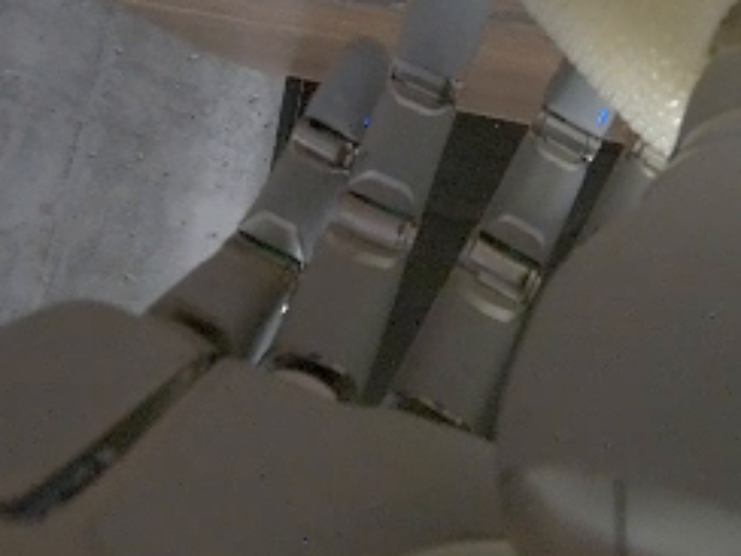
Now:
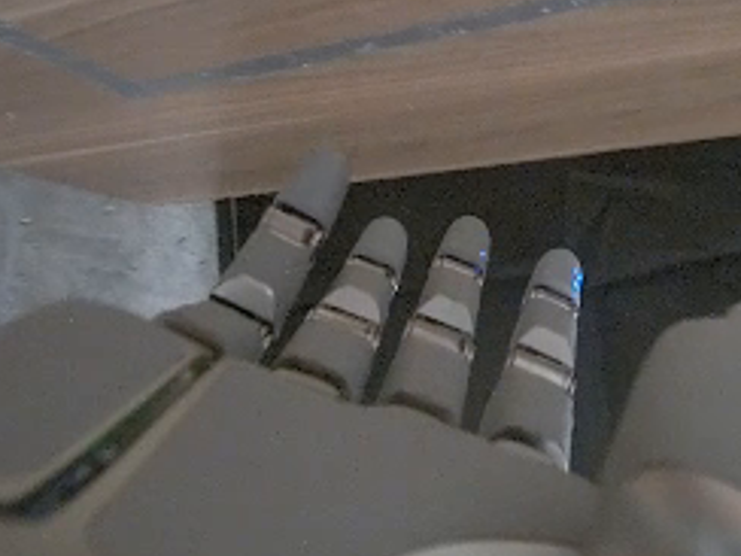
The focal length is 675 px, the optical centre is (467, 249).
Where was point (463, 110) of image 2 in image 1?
[493, 75]
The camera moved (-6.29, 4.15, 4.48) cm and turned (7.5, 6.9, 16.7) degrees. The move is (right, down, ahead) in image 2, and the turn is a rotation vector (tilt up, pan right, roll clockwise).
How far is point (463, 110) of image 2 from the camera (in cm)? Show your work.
In image 1: (493, 75)
Lens distortion: small, but non-square pixels can throw off triangulation
Depth: about 46.1 cm
